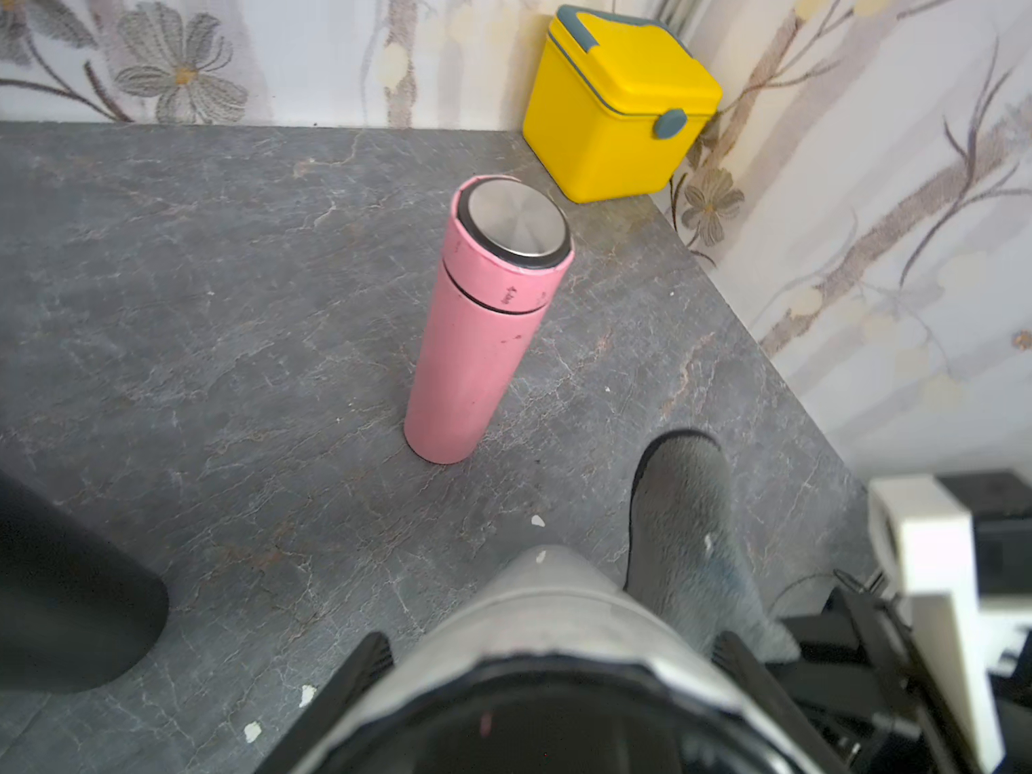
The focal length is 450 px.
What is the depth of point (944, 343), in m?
0.545
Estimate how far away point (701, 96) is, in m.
0.593
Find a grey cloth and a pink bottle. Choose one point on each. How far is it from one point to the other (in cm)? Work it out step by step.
Grey cloth: pixel (689, 564), depth ≈ 18.8 cm
Pink bottle: pixel (507, 247), depth ≈ 21.1 cm
Difference across the image ≈ 15.1 cm
Depth difference = 21.1 - 18.8 = 2.3 cm
Straight-line distance = √(difference across the image² + depth difference²) = √(15.1² + 2.3²) = 15.3 cm
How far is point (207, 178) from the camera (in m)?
0.419
